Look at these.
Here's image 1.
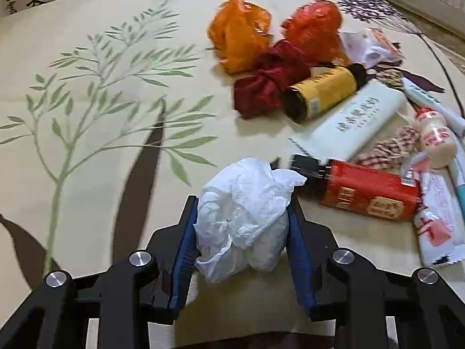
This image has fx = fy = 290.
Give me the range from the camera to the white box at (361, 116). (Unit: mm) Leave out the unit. 176
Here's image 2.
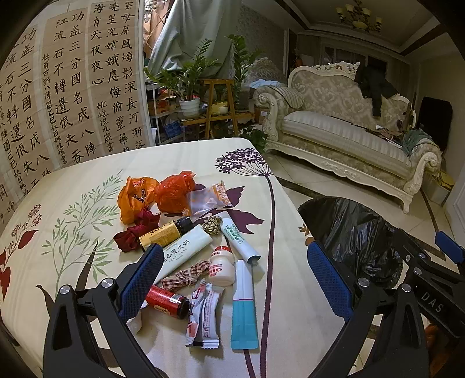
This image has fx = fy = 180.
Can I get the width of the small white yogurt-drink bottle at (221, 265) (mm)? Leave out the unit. 25
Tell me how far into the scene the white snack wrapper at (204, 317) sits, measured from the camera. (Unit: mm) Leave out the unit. 130
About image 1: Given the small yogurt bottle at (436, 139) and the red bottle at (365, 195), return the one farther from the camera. small yogurt bottle
